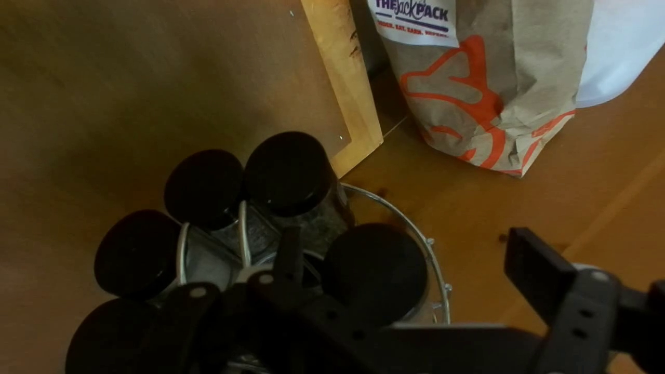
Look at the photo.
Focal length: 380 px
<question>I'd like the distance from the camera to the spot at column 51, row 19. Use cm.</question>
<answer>19.7 centimeters</answer>
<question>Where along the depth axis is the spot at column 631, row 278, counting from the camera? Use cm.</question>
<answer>34.2 centimeters</answer>
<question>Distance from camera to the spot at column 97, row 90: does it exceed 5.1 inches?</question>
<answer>yep</answer>
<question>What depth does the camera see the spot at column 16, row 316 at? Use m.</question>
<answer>0.285 meters</answer>
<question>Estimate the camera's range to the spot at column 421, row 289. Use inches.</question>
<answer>7.0 inches</answer>
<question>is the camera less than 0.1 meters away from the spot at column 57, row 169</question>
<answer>nope</answer>
